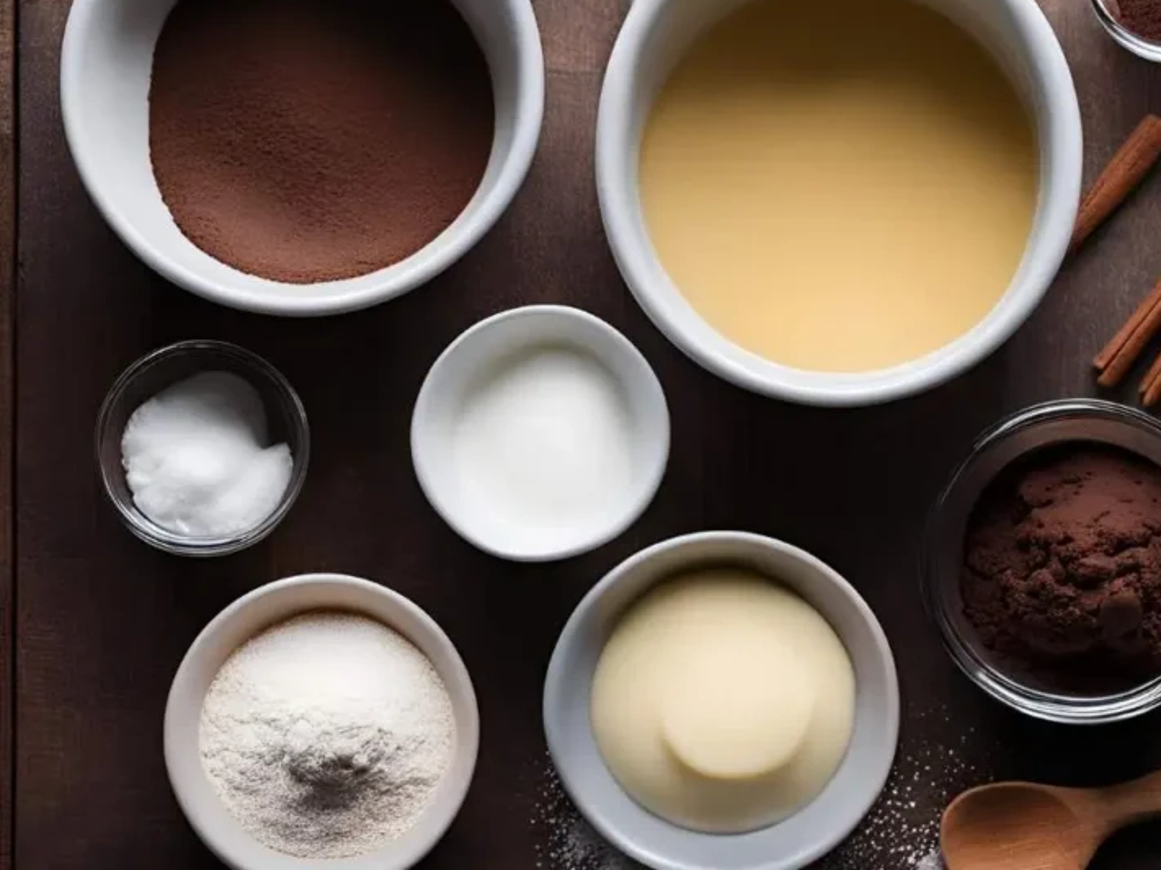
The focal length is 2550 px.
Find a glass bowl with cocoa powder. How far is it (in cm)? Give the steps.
Location: (1085, 560)
Edges: (1047, 719), (1114, 403)
Apparent size = sqrt((1114 - 1047)^2 + (719 - 403)^2) = 323 px
Real size: about 9.8 cm
Depth = focal length * real size / apparent size = 2550 * 9.8 / 323 = 77.4 cm
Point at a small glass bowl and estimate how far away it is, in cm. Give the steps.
Location: (1058, 435)
Edges: (1001, 701), (1150, 417)
Apparent size = sqrt((1150 - 1001)^2 + (701 - 417)^2) = 321 px
Real size: about 9.7 cm
Depth = focal length * real size / apparent size = 2550 * 9.7 / 321 = 77.1 cm
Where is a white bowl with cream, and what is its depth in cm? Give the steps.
Location: (518, 492)
Edges: (415, 469), (667, 399)
Apparent size = sqrt((667 - 415)^2 + (469 - 399)^2) = 262 px
Real size: about 7.9 cm
Depth = focal length * real size / apparent size = 2550 * 7.9 / 262 = 76.9 cm
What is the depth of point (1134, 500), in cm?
77.0
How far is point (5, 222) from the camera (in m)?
0.79
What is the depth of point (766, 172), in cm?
76.4
